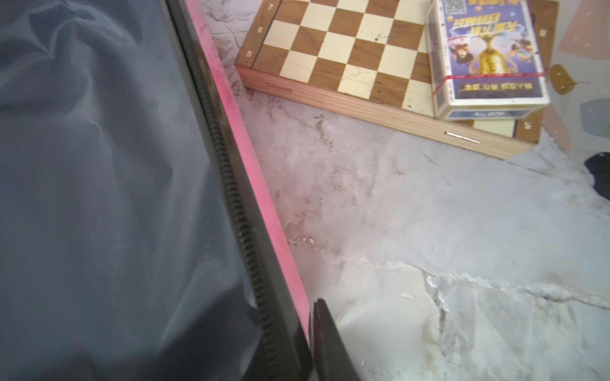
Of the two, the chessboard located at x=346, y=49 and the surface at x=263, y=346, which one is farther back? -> chessboard located at x=346, y=49
